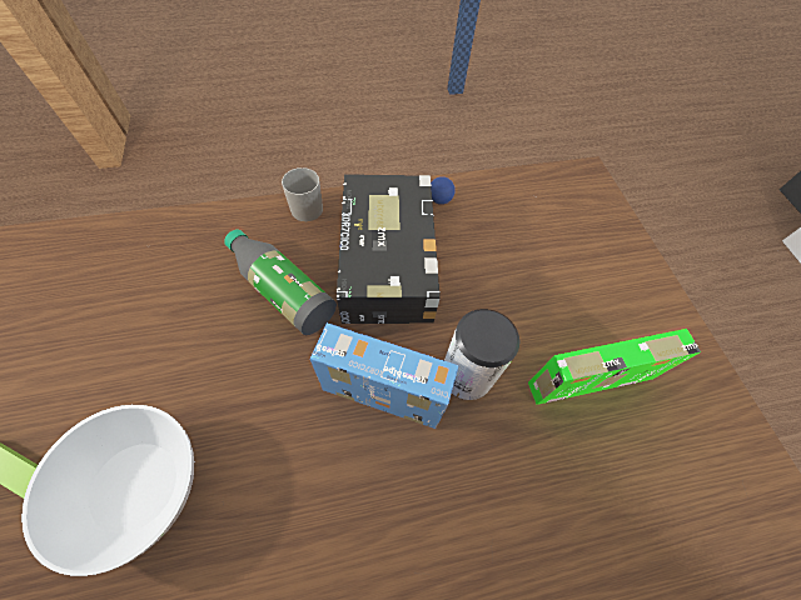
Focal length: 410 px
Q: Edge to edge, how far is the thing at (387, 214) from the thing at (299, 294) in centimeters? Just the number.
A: 0.5
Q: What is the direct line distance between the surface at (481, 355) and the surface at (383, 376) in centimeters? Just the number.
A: 9.9
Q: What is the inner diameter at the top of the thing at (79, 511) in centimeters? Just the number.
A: 14.5
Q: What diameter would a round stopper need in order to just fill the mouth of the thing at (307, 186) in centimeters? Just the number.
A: 5.1
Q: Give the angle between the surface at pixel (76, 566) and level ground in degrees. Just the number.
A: 72
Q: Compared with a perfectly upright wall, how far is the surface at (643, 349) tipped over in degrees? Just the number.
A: 90
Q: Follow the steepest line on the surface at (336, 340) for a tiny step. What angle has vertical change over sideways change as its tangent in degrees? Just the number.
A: 0
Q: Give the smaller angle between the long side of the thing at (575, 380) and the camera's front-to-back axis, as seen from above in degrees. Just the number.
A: 73
